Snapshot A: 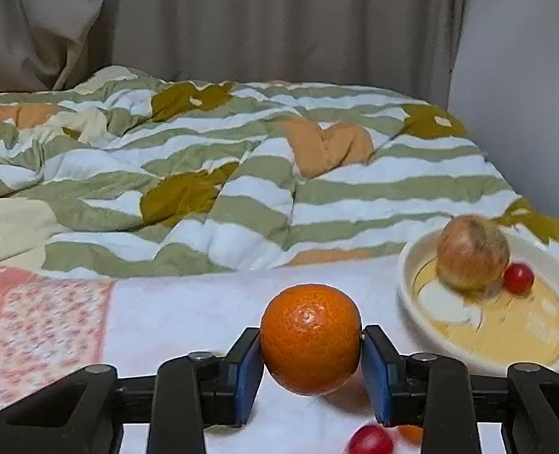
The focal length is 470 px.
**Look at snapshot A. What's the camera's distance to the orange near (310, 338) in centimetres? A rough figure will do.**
13

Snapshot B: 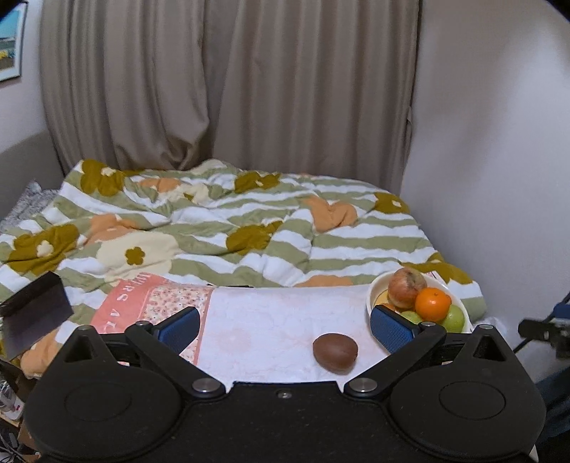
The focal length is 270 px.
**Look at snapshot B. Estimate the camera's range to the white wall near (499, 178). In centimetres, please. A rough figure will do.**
69

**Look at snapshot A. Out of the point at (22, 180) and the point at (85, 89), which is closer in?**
point at (22, 180)

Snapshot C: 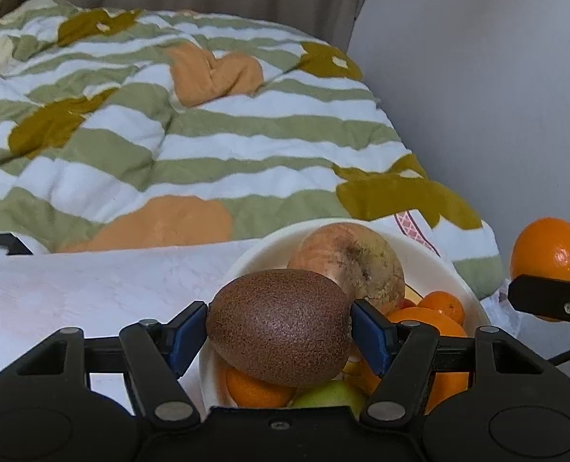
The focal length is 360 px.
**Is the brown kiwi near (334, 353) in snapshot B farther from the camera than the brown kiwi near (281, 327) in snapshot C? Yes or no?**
Yes.

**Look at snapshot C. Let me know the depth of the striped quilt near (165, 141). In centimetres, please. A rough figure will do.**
58

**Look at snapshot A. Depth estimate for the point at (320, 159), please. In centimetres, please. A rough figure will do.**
97

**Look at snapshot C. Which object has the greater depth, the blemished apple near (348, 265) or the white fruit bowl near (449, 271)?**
white fruit bowl

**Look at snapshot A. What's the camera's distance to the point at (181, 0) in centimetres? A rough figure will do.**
130

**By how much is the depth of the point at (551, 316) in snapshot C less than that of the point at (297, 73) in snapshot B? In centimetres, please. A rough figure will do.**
102

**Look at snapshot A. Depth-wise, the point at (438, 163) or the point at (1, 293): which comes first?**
point at (1, 293)

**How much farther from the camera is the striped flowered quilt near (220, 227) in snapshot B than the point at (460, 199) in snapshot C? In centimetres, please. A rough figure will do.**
40

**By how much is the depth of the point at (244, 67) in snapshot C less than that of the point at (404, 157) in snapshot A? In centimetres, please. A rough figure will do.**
30

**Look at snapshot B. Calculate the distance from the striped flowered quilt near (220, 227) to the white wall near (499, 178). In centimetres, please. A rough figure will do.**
102

